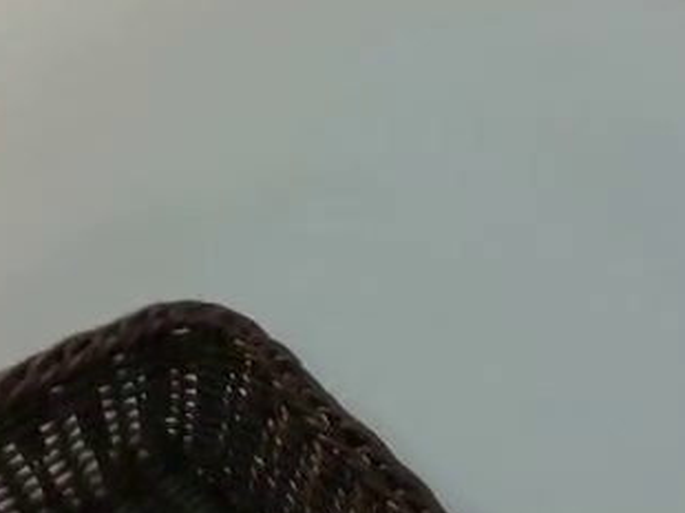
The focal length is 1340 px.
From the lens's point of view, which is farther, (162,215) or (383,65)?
(383,65)

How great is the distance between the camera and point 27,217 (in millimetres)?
639

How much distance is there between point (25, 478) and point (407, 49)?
34.4cm

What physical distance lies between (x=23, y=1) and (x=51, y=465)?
0.346 m

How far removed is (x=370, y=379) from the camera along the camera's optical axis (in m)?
0.571

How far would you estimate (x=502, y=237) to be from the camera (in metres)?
0.634

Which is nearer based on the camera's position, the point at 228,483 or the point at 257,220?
the point at 228,483

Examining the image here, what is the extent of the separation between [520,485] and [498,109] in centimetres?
23.7

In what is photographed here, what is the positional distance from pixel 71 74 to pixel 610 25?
290mm

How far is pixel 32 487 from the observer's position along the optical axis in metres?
0.499

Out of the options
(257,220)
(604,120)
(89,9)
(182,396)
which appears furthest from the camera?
(89,9)

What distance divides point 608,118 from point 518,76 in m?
0.055

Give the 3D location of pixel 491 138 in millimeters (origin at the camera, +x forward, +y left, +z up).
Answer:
(685, -75, 59)

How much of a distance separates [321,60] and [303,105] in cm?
3.7

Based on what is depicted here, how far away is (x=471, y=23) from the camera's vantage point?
754mm

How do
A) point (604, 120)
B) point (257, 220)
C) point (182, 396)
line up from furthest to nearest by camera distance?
1. point (604, 120)
2. point (257, 220)
3. point (182, 396)

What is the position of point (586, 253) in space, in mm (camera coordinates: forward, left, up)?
(628, -113, 1)

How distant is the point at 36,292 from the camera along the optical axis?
1.987 feet

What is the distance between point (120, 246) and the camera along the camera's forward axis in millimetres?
627

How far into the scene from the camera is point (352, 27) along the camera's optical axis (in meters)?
0.749

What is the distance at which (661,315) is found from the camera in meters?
0.600

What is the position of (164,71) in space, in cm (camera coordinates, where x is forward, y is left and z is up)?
(72.1, 9.3, 9.5)

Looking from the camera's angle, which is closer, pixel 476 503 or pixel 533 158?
pixel 476 503
